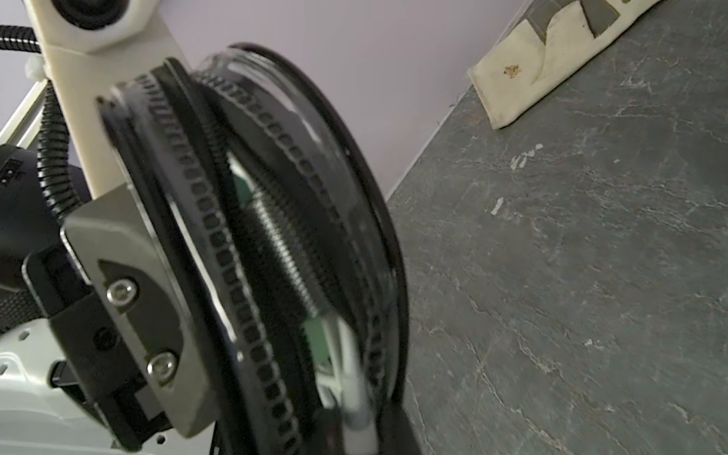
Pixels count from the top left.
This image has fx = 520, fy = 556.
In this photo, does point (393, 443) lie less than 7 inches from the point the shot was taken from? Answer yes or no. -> yes
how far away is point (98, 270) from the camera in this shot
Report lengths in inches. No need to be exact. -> 5 inches from the camera.
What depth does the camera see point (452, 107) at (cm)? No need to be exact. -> 69 centimetres from the camera.
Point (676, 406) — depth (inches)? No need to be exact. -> 13 inches.
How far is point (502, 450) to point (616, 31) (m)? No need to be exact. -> Roughly 0.37 metres.
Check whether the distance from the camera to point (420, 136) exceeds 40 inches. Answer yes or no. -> no
